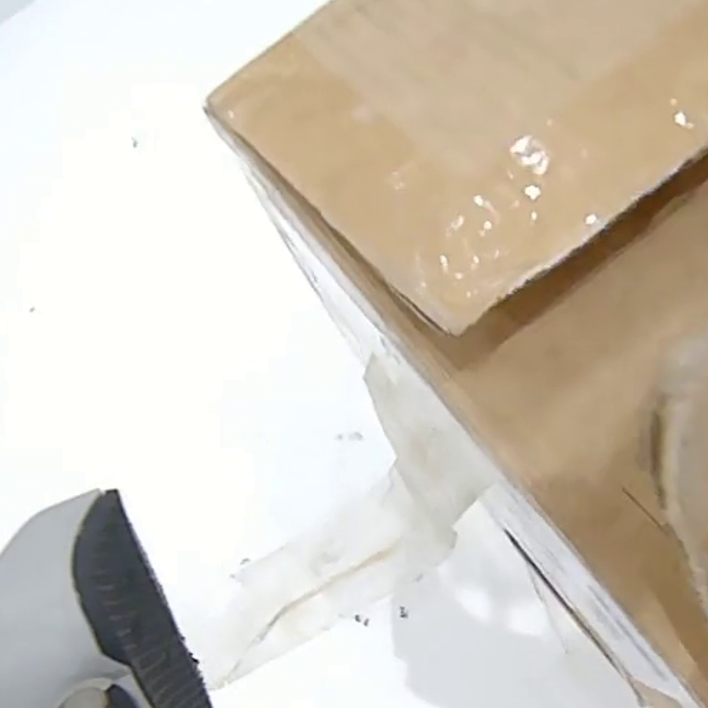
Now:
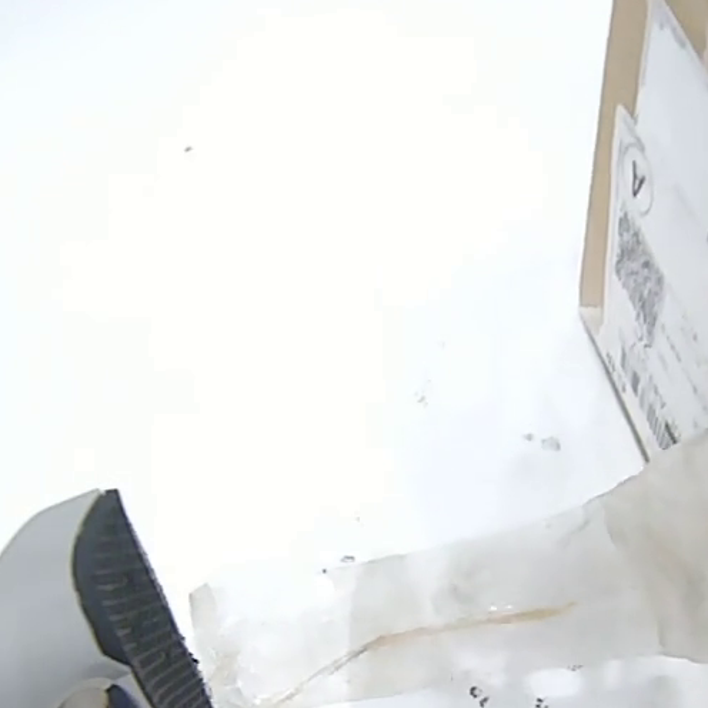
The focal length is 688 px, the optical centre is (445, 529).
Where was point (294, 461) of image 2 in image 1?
[187, 508]
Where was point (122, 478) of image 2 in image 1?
hidden
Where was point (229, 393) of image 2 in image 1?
[125, 476]
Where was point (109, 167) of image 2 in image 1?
out of view
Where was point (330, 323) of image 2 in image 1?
[180, 404]
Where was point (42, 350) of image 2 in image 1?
out of view
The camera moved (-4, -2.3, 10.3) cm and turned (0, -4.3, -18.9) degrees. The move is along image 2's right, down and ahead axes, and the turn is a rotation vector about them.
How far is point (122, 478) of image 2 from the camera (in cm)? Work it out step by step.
In image 1: hidden, so can't triangulate
Depth ≈ 26.2 cm
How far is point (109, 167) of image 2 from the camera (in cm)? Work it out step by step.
In image 1: out of view, so can't triangulate
Depth ≈ 28.9 cm
